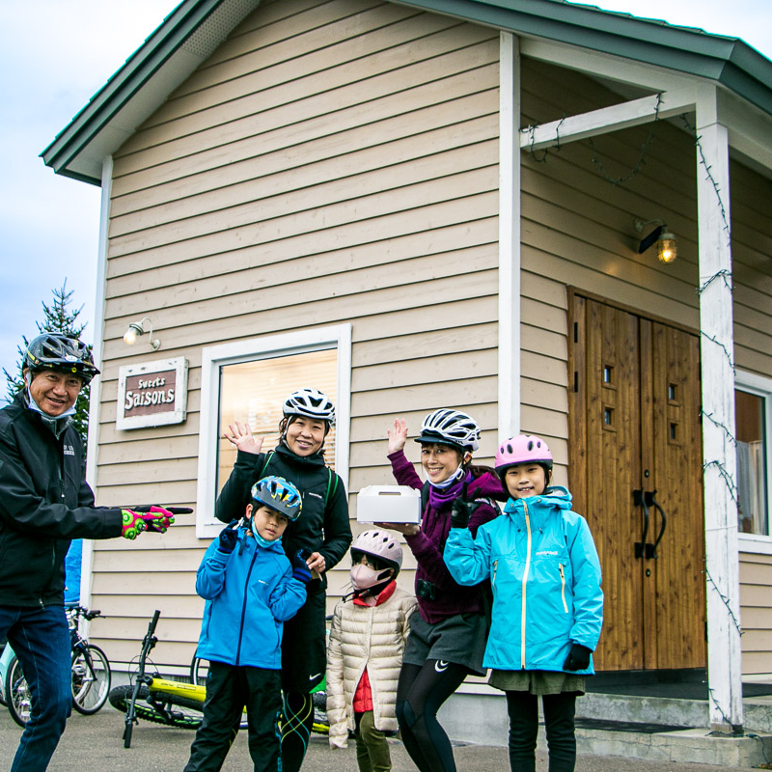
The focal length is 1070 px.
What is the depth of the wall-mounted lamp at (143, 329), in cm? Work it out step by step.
Opposite edges: (124, 341), (161, 341)
Actual size ~ 31.8 cm
Size in pixels = 161 - 124 = 37 px
Distance = focal length * actual size / size in pixels = 1070 * 31.8 / 37 = 919.6 cm
